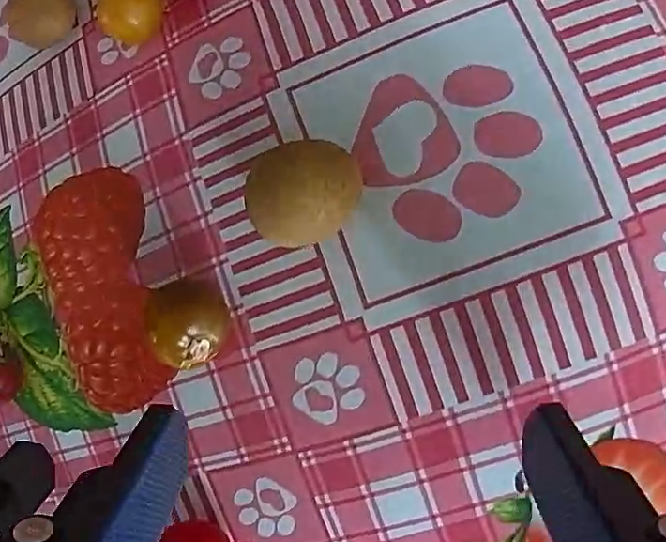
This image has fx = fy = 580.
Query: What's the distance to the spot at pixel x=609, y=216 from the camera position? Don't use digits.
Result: Thirteen centimetres
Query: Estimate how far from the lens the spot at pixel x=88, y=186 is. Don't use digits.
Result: Seventeen centimetres
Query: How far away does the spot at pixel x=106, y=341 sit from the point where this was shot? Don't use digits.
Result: Seventeen centimetres
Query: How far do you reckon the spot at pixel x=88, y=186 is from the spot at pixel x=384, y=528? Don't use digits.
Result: Thirteen centimetres
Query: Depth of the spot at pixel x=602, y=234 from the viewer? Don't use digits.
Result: Thirteen centimetres
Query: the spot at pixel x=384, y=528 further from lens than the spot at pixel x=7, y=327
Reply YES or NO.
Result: NO
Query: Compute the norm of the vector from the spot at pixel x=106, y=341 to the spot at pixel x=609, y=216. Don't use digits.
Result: Fifteen centimetres
